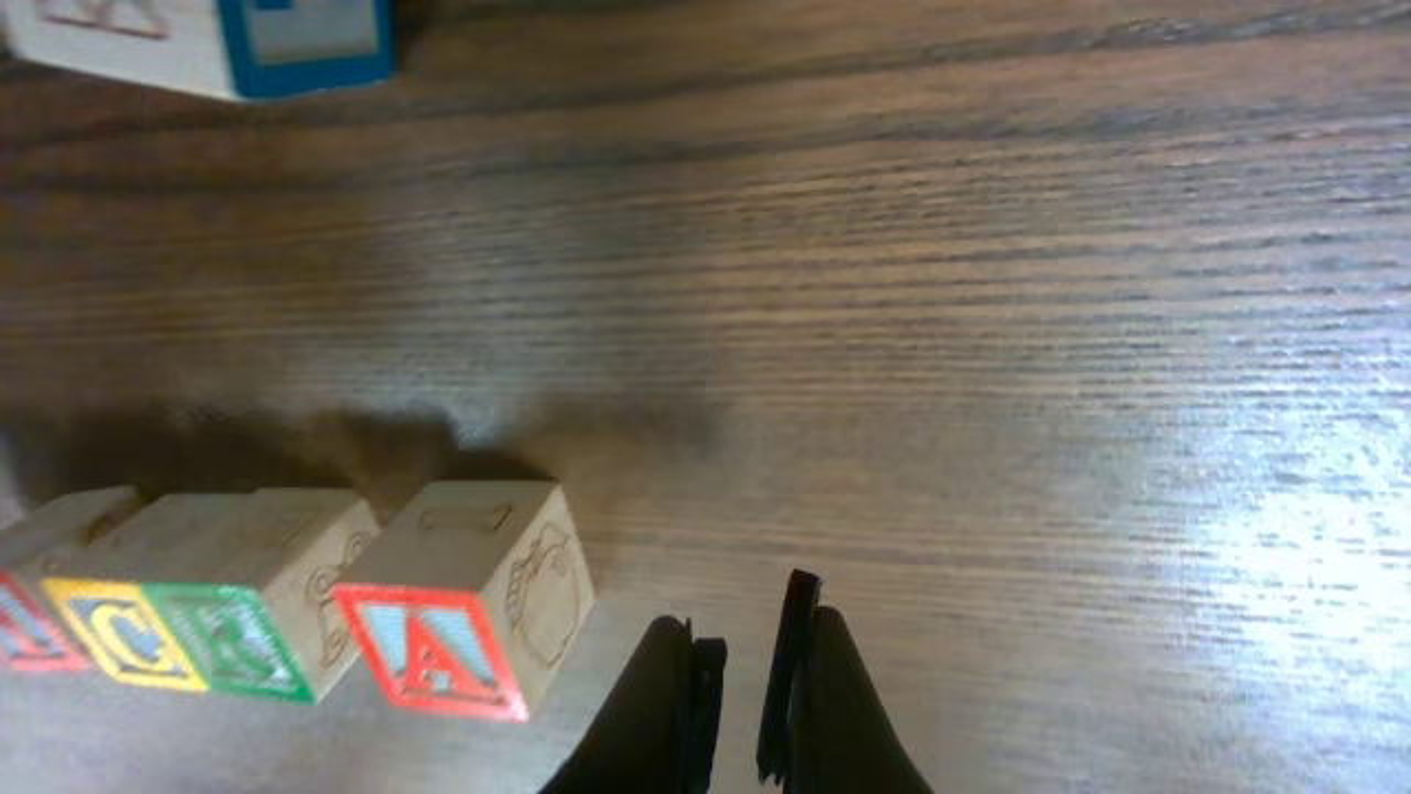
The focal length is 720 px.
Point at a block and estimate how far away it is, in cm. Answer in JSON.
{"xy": [464, 594], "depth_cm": 11.1}
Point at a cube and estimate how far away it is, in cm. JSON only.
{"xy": [232, 561], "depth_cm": 13.4}
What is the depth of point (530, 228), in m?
0.111
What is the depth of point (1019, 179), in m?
0.090
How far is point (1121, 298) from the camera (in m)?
0.094
